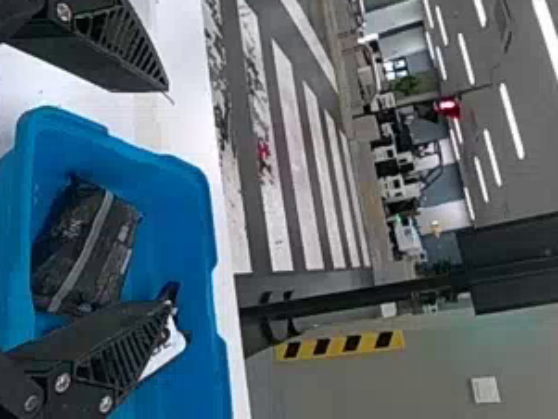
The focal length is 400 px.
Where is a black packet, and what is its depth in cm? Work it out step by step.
Location: (84, 247)
Edge pixels: (65, 313), (99, 188)
Span in pixels = √((99 - 65)² + (313 - 188)²) = 130 px
Actual span ≈ 11.2 cm
Depth = focal length · actual span / span in pixels = 400 · 11.2 / 130 = 34.5 cm
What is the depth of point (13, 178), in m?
0.278
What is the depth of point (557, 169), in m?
4.929
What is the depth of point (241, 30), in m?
3.162
